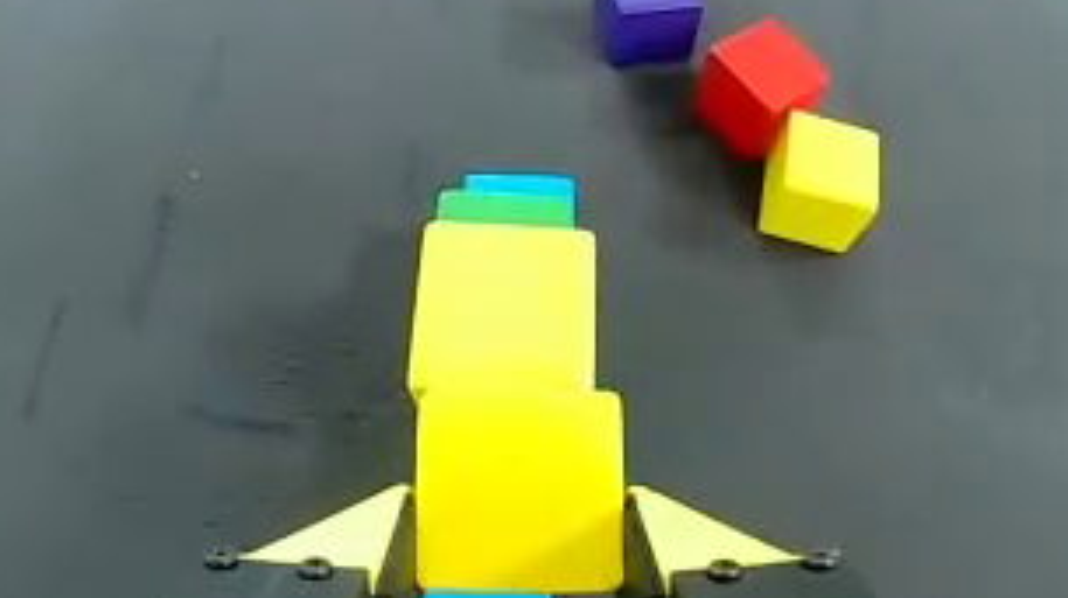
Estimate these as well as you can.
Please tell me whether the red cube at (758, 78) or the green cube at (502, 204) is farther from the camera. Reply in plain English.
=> Checking the red cube at (758, 78) against the green cube at (502, 204), the farther from the camera turns out to be the red cube.
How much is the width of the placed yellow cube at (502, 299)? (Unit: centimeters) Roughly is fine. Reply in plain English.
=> In reality, the placed yellow cube at (502, 299) is 3 cm wide.
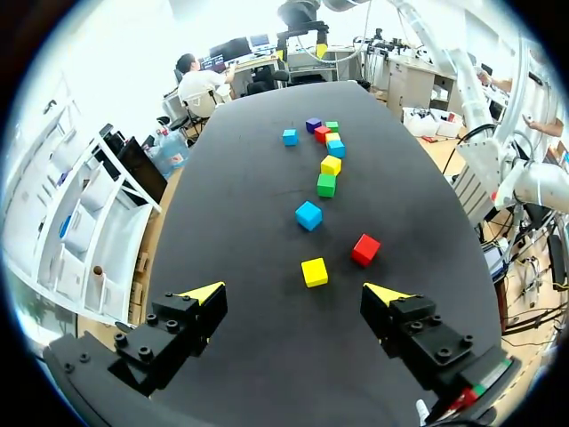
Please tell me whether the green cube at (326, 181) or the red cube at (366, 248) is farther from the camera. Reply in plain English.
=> Checking the green cube at (326, 181) against the red cube at (366, 248), the farther from the camera turns out to be the green cube.
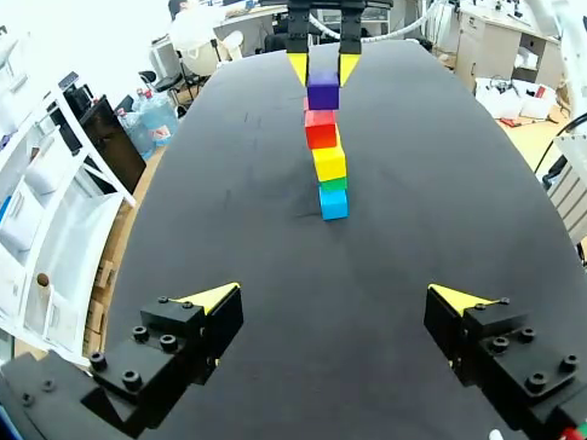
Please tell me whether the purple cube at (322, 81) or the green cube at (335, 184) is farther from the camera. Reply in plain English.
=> Checking the purple cube at (322, 81) against the green cube at (335, 184), the farther from the camera turns out to be the green cube.
